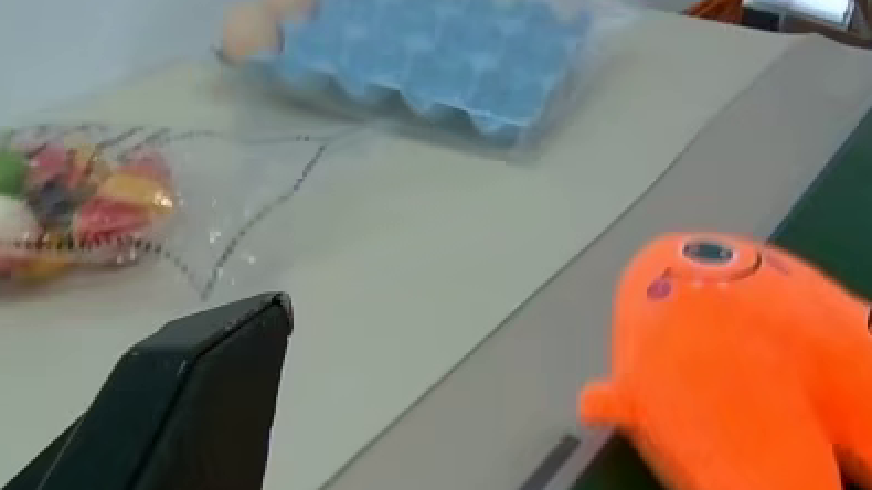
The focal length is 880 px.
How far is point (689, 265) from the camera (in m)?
0.216
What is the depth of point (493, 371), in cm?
37.1
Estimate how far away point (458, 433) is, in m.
0.340
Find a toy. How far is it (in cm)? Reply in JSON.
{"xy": [749, 387], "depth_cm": 20.3}
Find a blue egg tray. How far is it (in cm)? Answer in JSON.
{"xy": [444, 47], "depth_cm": 57.9}
